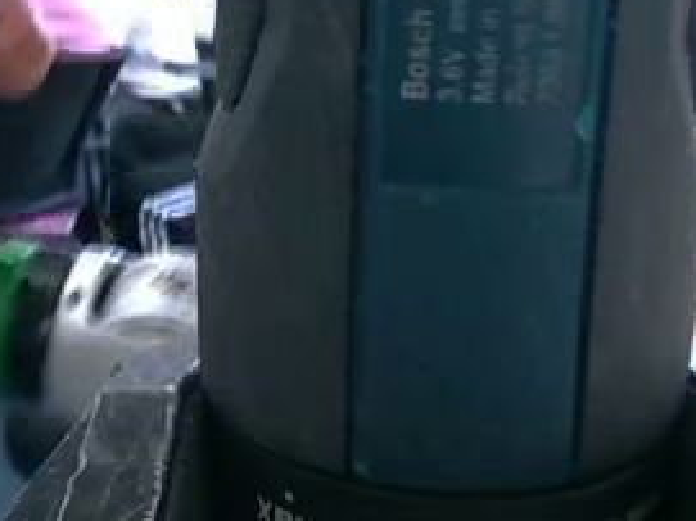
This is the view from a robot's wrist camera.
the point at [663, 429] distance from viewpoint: 0.08 meters
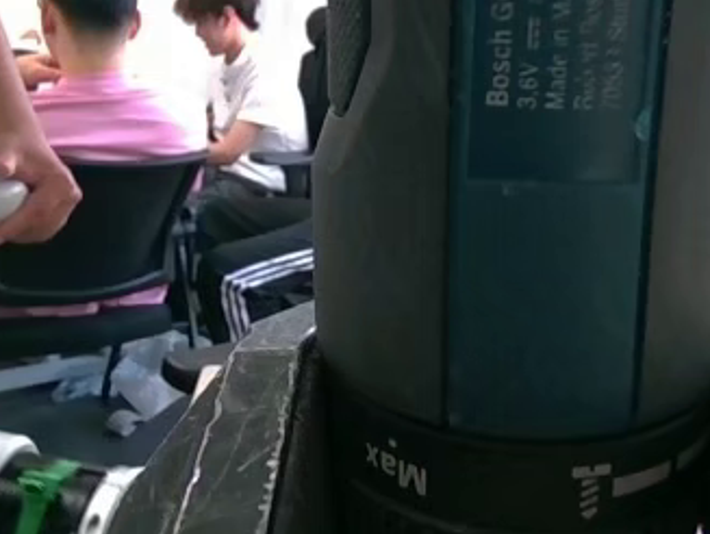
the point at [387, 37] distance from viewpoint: 0.06 meters
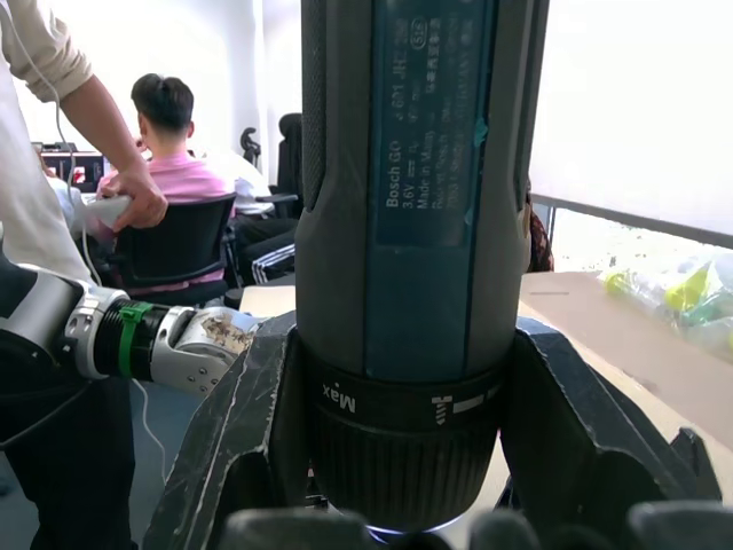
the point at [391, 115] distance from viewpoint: 0.06 meters
